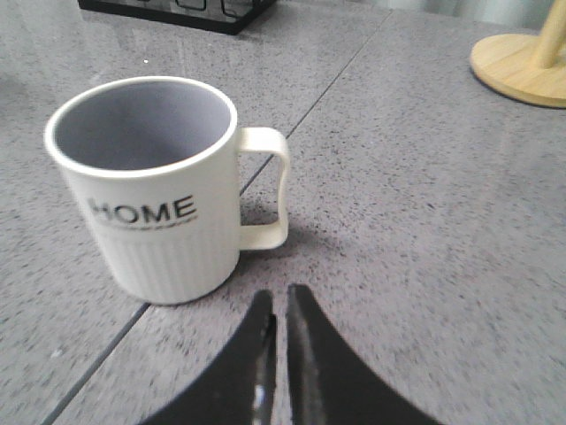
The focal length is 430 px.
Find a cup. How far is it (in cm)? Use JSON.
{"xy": [144, 148], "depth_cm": 23.8}
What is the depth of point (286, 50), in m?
0.474
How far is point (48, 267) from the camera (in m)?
0.256
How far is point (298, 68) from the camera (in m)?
0.442
